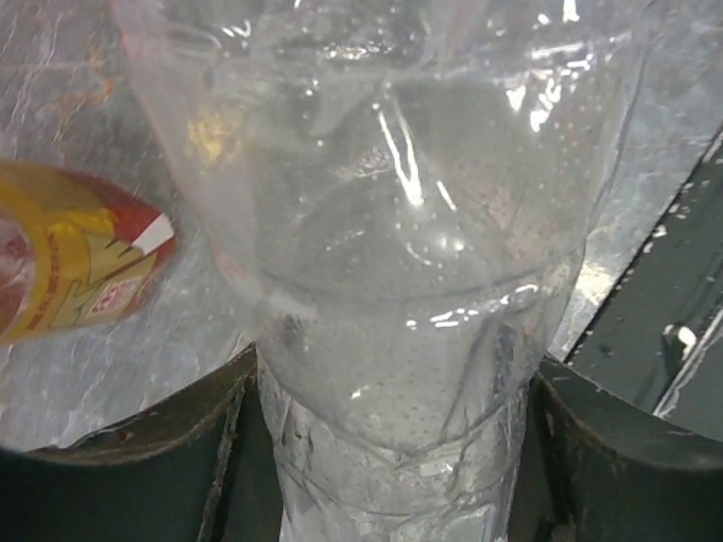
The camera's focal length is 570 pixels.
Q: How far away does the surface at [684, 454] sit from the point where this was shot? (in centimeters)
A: About 6 centimeters
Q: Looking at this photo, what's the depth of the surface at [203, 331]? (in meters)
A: About 0.32 meters
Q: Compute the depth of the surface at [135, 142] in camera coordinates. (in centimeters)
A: About 31 centimeters
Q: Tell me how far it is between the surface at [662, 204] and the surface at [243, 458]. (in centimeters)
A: About 31 centimeters
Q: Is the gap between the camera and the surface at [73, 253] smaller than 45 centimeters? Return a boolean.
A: True
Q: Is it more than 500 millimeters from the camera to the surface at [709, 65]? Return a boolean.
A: False
